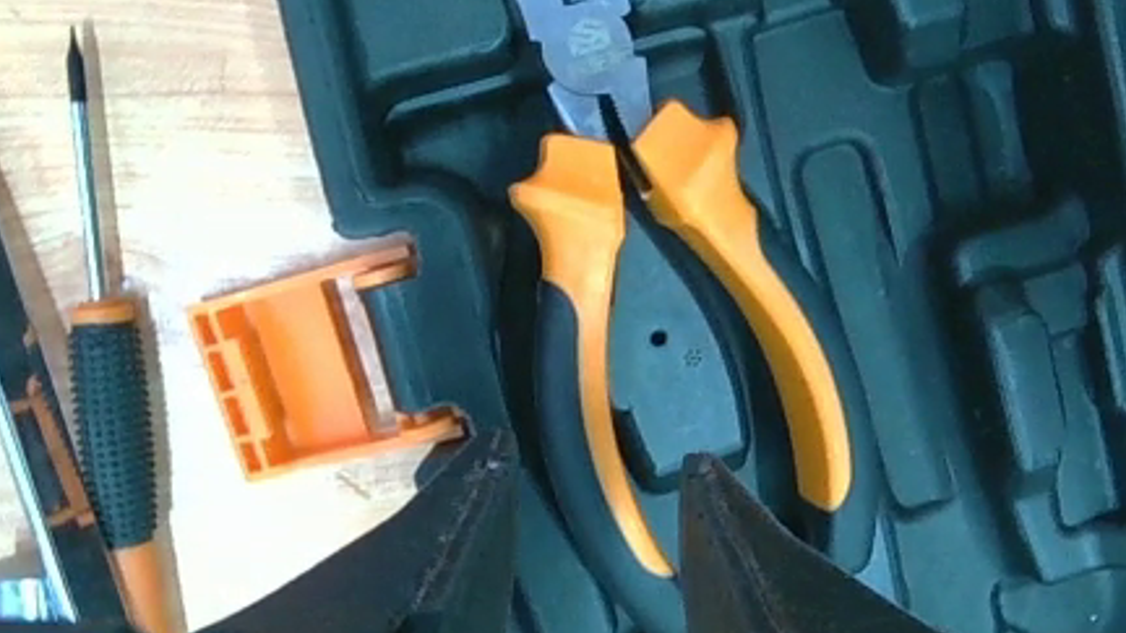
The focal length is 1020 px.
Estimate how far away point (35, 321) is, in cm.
19.0
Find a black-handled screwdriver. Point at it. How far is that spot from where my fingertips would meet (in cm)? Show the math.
Where the fingertips would meet: pixel (594, 469), depth: about 14.9 cm
Black-handled screwdriver: pixel (105, 326), depth: about 18.5 cm
Forward = object depth - fingertip depth = 18.5 - 14.9 = 3.6 cm
Right of the fingertips: about -9.0 cm
Down from the fingertips: about -2.1 cm
Distance = sqrt(forward^2 + right^2 + down^2) = sqrt(3.6^2 + (-9.0)^2 + (-2.1)^2) = 9.9 cm
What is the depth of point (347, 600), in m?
0.086
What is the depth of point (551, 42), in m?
0.169
